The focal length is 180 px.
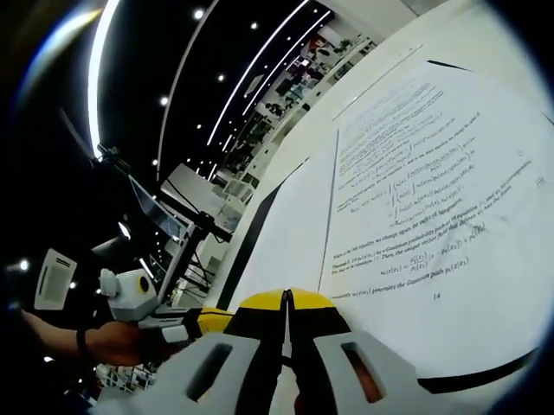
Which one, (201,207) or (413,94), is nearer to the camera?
(413,94)

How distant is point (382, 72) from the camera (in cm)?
26.6

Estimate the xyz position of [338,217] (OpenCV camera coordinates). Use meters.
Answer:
(0.043, 0.005, 0.140)

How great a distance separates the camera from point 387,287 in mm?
70

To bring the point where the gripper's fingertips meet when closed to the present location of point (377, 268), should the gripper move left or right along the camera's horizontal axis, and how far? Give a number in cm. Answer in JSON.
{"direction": "right", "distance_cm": 4.4}

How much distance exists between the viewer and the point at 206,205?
410.4cm

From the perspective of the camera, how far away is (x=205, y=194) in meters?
4.231

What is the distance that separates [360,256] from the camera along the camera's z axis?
0.097 m

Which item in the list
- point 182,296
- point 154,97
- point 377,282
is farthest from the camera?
point 154,97

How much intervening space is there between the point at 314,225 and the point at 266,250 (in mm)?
102

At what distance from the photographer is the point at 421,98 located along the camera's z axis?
0.353ft

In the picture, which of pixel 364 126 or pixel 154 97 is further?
pixel 154 97

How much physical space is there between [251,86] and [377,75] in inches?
237.25

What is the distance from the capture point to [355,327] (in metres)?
0.070

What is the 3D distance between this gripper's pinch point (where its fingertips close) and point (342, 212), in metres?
0.075

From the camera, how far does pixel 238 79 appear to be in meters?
3.969

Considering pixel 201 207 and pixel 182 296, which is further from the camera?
pixel 201 207

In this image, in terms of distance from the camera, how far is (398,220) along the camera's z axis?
8.5 centimetres

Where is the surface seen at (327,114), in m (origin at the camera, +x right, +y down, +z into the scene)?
(0.120, -0.266, 0.443)

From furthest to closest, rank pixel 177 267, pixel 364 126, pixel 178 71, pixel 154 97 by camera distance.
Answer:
pixel 154 97 > pixel 178 71 > pixel 177 267 > pixel 364 126

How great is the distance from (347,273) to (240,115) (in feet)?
19.895

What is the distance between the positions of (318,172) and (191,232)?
1.227 ft

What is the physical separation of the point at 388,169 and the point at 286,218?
159 mm

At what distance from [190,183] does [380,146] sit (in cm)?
486.0

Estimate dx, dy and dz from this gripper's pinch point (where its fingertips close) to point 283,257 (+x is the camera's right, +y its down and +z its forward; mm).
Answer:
(-5, -14, 61)

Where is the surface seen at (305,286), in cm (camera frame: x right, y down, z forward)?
(1.6, 5.5, 12.5)

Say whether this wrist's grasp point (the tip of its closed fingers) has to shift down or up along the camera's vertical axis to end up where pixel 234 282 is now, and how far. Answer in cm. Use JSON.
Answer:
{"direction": "down", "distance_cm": 6.5}
